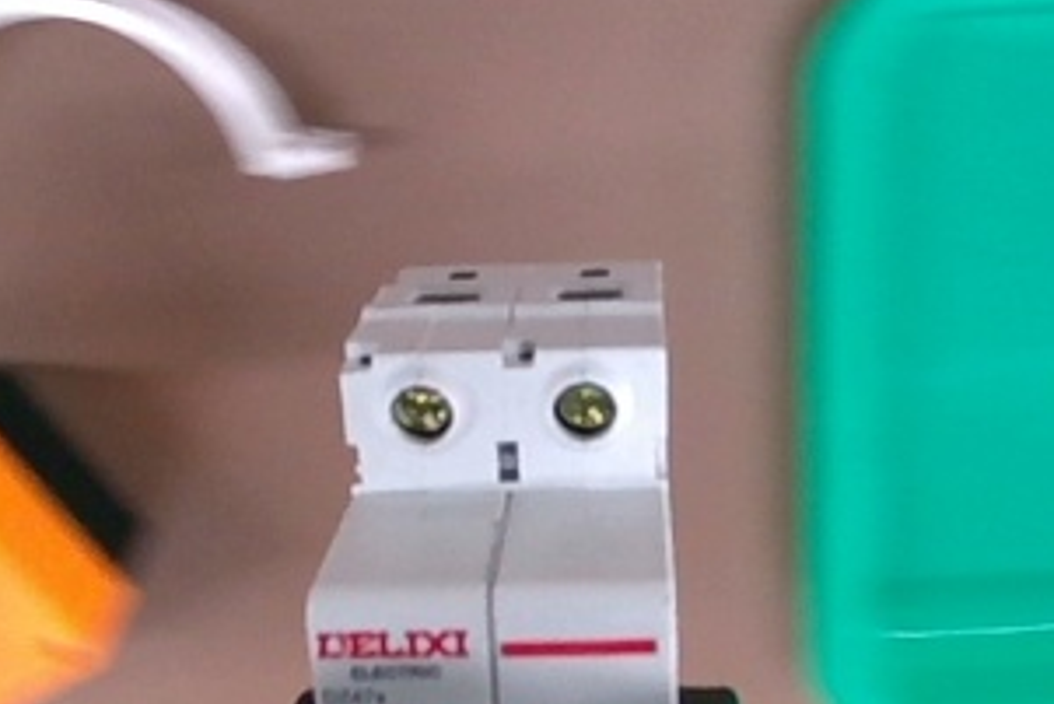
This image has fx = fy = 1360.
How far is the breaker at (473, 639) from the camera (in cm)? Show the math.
Physical size ≈ 3.5 cm
Edge pixels: (313, 643), (674, 635)
Size in pixels = √((674 − 313)² + (643 − 635)²) = 361 px
Distance = focal length × physical size ÷ size in pixels = 1360 × 3.5 ÷ 361 = 13.2 cm
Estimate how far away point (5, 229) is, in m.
0.403
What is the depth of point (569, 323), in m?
0.158
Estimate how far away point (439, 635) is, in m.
0.133
